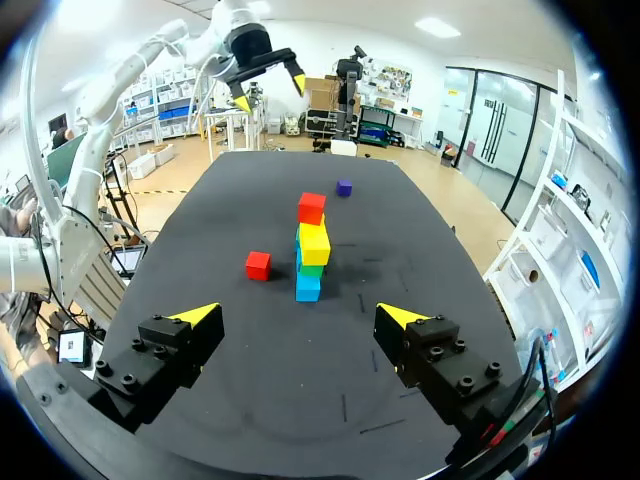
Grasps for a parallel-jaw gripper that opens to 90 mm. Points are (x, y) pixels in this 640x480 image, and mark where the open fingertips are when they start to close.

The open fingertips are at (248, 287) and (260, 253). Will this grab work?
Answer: Yes

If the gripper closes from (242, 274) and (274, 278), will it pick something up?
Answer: Yes

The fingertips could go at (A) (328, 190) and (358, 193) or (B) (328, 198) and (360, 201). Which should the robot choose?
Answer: A

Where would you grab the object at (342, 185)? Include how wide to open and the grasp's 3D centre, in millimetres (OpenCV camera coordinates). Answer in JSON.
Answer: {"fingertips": [[327, 188], [359, 194]], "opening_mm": 82, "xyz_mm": [94, -106, 525]}

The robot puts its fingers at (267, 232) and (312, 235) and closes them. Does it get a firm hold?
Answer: No

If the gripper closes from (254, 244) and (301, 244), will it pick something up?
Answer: No

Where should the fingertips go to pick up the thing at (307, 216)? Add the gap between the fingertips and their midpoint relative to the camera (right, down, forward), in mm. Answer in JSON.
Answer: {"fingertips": [[285, 224], [336, 226]], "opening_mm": 68, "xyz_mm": [6, -10, 275]}

